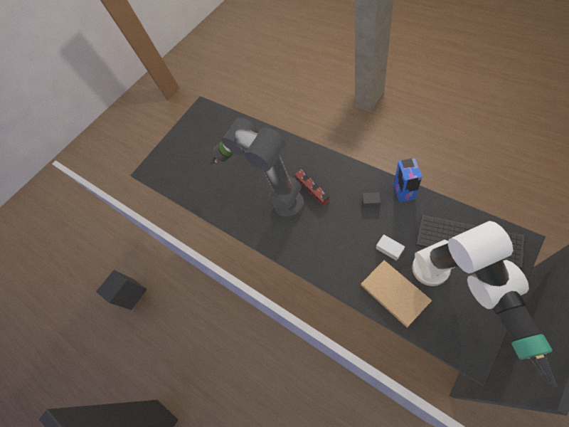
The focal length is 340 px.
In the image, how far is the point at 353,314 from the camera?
198.1 cm

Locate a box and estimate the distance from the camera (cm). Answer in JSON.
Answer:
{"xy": [312, 187], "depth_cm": 146.6}

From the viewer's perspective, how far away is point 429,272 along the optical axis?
1.14 meters

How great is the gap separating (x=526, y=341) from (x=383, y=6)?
185.3 cm

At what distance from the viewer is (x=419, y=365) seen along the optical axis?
5.933 feet

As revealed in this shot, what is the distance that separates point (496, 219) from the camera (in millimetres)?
1305

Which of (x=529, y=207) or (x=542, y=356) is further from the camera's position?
(x=529, y=207)

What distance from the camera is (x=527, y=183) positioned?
7.000ft

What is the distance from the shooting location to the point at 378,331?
1.92 meters

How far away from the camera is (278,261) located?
139.2 cm

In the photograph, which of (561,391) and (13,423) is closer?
(561,391)

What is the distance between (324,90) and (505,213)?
5.217ft

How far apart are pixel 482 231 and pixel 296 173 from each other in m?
0.83

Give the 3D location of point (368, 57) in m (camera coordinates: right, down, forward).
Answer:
(0.534, -0.997, 2.183)

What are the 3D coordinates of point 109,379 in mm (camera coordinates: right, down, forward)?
(-1060, 1008, 2075)

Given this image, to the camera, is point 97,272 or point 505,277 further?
point 97,272

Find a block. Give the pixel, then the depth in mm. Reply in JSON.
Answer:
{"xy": [390, 247], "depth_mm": 1294}

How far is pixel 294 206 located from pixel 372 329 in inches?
37.64

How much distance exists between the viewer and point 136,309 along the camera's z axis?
2.24 meters
